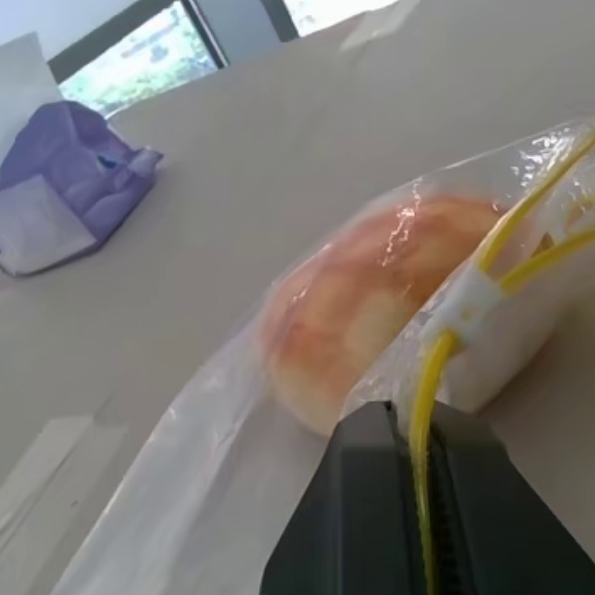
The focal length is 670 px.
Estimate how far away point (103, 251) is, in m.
0.437
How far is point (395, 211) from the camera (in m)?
0.201
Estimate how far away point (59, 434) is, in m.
0.284
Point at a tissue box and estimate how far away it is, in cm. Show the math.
Pixel: (71, 181)
Edge pixels: (10, 151), (109, 235)
Span in pixels = √((109 − 10)² + (235 − 151)²) = 130 px
True span ≈ 8.1 cm
Depth = focal length × true span / span in pixels = 670 × 8.1 / 130 = 41.7 cm
